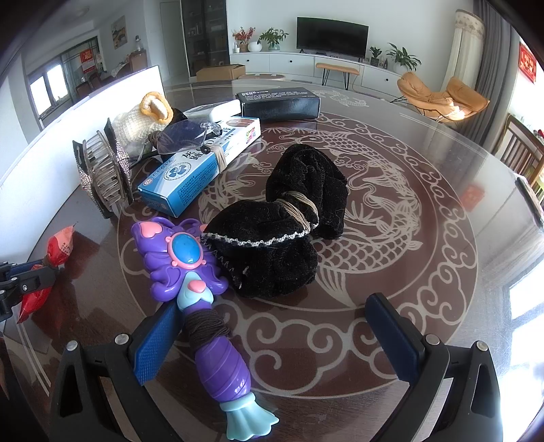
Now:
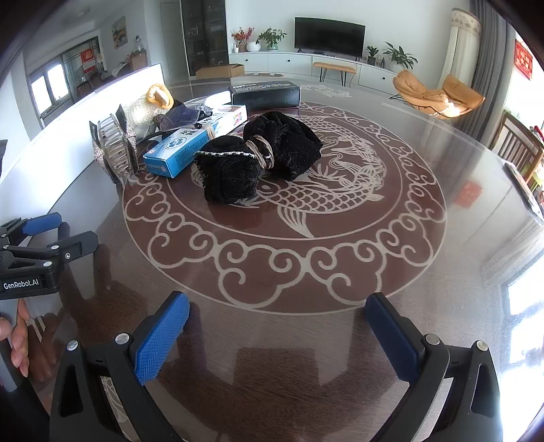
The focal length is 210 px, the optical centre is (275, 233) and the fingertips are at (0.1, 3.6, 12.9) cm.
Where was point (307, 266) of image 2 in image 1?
[349, 343]
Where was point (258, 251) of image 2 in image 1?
[293, 328]
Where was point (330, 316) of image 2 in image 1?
[371, 393]
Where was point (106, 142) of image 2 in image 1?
[94, 166]
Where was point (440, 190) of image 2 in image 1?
[470, 226]
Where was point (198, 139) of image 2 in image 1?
[205, 166]
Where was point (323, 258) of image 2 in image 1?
[366, 331]
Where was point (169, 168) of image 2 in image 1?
[171, 206]
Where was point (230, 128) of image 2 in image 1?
[242, 148]
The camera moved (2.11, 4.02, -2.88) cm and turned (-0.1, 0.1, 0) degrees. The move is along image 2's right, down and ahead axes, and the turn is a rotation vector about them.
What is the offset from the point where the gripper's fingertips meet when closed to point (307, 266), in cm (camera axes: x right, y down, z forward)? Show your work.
Match in image 1: (349, 343)
Lens distortion: too large to triangulate
Estimated depth ≈ 12.8 cm
Right of the camera = (x - centre x) × depth / focal length = (307 - 275) × 12.8 / 210 = 2.0 cm
Down from the camera = (y - centre y) × depth / focal length = (266 - 233) × 12.8 / 210 = 2.0 cm
Offset = (right, down, depth) - fingertips = (2.0, 2.0, 12.8) - (0.1, 3.6, 12.9) = (1.9, -1.6, -0.1) cm
Would the fingertips close on that exact spot? maybe
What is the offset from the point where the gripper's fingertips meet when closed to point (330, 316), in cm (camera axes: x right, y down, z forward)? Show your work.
Match in image 1: (371, 393)
Lens distortion: too large to triangulate
Estimated depth ≈ 10.9 cm
Right of the camera ≈ 3.1 cm
Down from the camera ≈ 4.7 cm
Offset = (right, down, depth) - fingertips = (3.1, 4.7, 10.9) - (0.1, 3.6, 12.9) = (3.0, 1.1, -2.0) cm
Would the fingertips close on that exact spot? maybe
